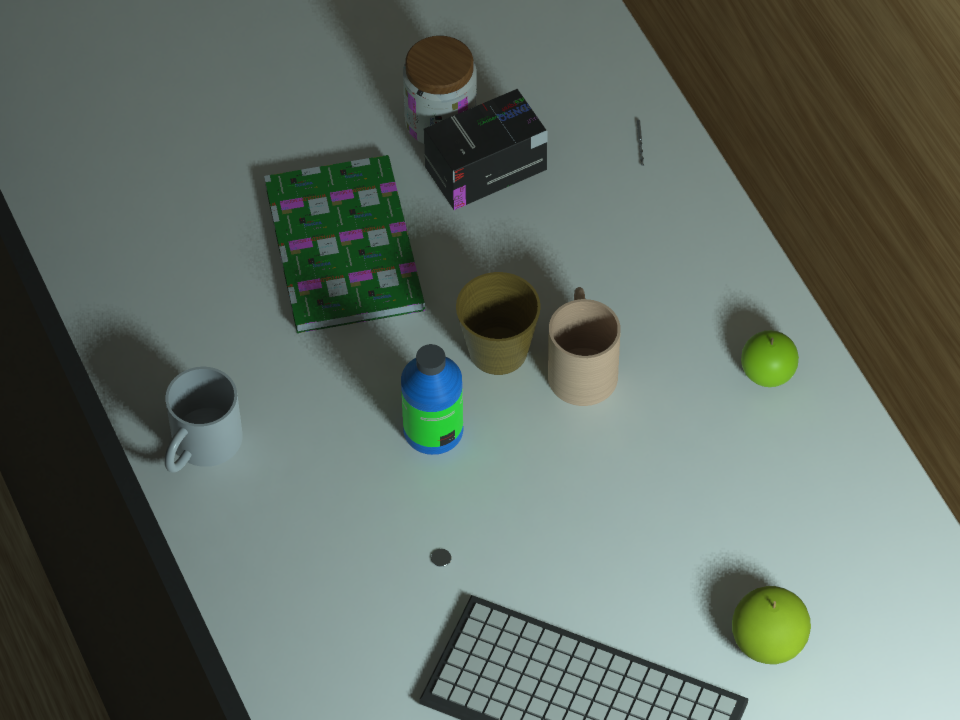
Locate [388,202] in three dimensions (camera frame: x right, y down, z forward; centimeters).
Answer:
(-10.1, -17.4, 340.1)

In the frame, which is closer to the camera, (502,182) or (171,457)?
(171,457)

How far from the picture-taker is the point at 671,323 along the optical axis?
3.326 meters

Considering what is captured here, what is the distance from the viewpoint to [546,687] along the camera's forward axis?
3.061m

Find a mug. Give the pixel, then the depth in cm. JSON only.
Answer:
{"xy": [583, 351], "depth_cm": 330.2}

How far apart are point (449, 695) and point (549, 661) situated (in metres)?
0.107

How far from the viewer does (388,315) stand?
333.4 centimetres

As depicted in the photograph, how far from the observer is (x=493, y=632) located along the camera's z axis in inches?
121.90

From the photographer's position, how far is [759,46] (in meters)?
3.969

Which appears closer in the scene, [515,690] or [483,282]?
[515,690]

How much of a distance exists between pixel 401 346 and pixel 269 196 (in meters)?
0.243

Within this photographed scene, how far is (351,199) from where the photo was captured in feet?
11.166

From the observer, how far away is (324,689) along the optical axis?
308.1 centimetres

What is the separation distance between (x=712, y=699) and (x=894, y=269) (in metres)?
0.928

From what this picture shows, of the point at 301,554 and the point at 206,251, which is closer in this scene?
the point at 301,554

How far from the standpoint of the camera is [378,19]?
356.9 centimetres

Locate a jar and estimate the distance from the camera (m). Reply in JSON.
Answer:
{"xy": [437, 82], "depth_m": 3.376}

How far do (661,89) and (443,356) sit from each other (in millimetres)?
539

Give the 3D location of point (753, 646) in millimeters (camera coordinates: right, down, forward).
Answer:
(272, 284, 3049)
